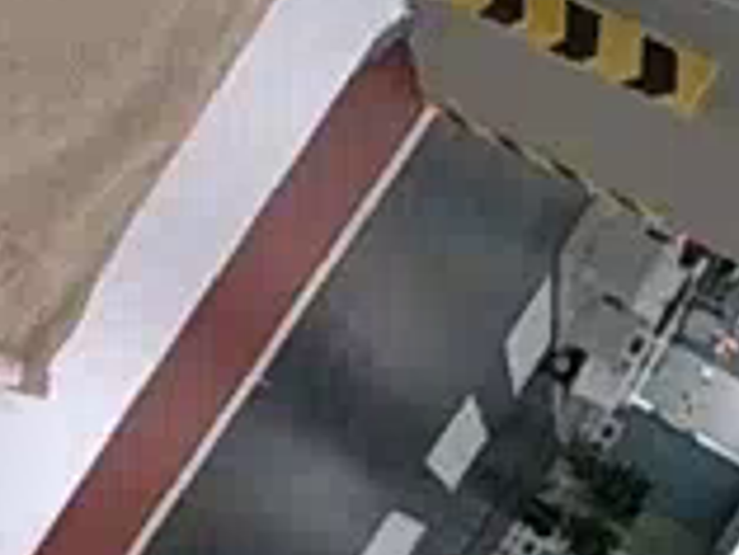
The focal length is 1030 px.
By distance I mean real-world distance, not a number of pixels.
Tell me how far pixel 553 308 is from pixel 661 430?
286.08 inches

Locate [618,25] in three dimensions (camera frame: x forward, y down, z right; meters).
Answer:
(2.346, -0.540, 0.530)

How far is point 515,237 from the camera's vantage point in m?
5.448

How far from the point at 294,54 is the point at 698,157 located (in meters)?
2.095

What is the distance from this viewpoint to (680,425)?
46.090 feet

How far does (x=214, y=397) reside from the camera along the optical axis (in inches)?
119.99

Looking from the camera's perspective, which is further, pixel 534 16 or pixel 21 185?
pixel 534 16

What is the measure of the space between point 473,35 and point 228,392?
1260mm

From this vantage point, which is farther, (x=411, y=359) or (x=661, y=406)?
(x=661, y=406)

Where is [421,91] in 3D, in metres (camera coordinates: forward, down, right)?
(3.221, -0.561, 0.147)

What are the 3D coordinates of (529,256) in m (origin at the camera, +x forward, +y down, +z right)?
(6.076, -0.111, 0.902)

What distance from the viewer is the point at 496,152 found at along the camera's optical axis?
4.317 meters

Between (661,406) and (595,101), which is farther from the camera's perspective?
(661,406)

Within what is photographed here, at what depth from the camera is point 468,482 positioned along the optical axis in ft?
28.890

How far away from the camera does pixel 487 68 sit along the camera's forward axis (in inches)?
110.15

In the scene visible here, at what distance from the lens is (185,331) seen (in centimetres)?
264.4

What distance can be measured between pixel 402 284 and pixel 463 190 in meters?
0.453

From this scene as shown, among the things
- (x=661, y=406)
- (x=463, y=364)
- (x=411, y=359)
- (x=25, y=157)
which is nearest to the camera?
(x=25, y=157)

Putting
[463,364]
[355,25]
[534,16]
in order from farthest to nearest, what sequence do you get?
[463,364] > [534,16] > [355,25]

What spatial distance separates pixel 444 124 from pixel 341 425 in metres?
1.518

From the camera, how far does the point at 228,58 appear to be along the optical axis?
0.528m

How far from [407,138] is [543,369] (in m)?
6.094

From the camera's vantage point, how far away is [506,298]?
6.158 m
